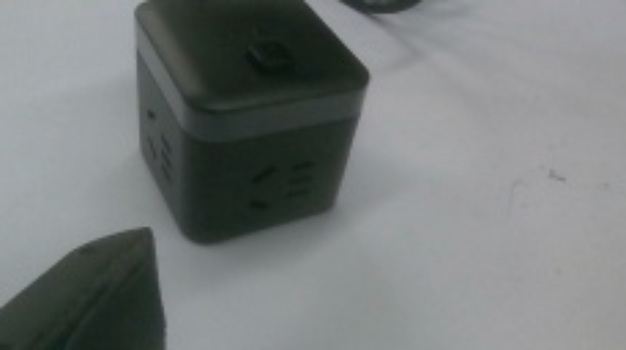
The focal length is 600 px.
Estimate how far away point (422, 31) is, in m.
0.334
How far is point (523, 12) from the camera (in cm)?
38.2
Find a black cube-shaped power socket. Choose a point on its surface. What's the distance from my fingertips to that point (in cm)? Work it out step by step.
Where the fingertips would meet: at (400, 258), depth ≈ 11.4 cm
Black cube-shaped power socket: at (250, 77), depth ≈ 16.9 cm
Ahead = object depth - fingertip depth = 16.9 - 11.4 = 5.5 cm
Right of the fingertips ≈ -3.8 cm
Down from the fingertips ≈ -4.8 cm
Distance = sqrt(ahead^2 + right^2 + down^2) = sqrt(5.5^2 + (-3.8)^2 + (-4.8)^2) = 8.2 cm
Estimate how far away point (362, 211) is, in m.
0.225
